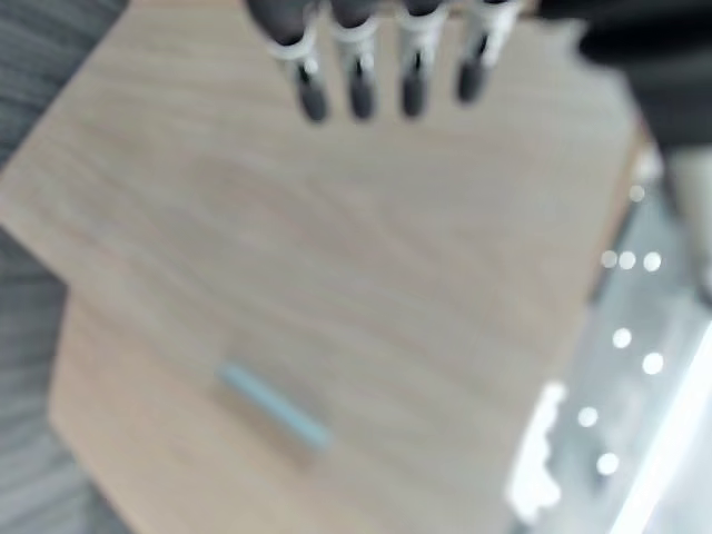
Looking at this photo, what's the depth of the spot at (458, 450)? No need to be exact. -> ~30 centimetres
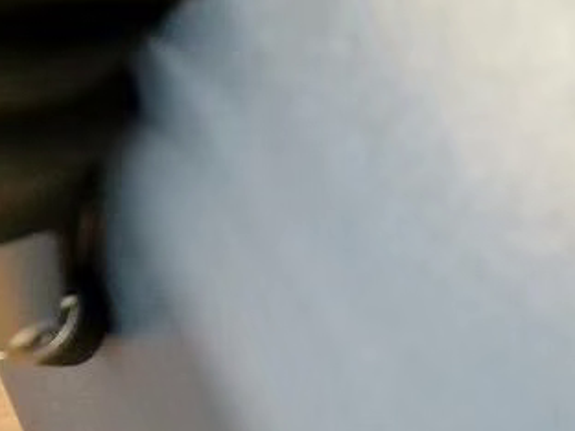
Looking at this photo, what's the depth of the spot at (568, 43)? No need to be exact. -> ~6 centimetres
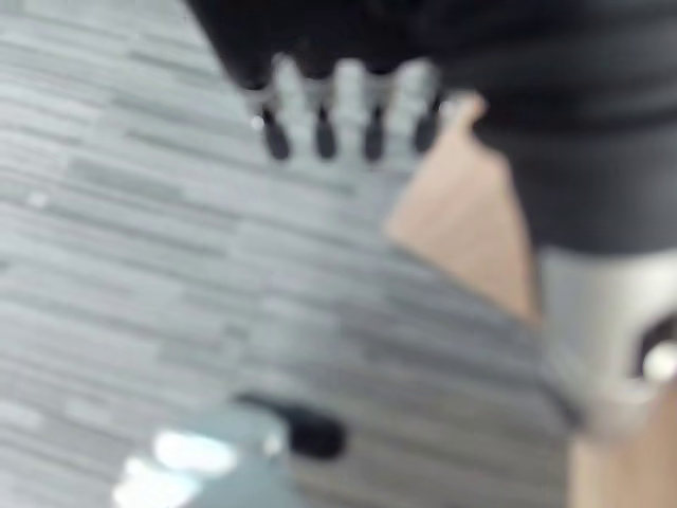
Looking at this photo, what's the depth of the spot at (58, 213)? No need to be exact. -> ~58 centimetres
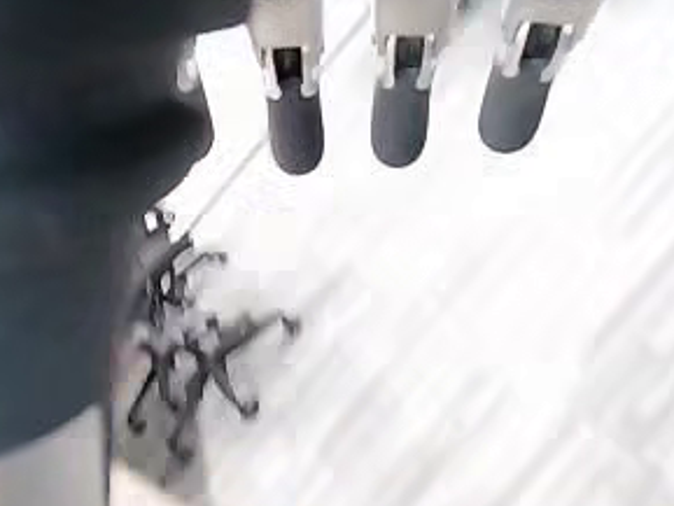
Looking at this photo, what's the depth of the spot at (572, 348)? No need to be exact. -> ~119 centimetres
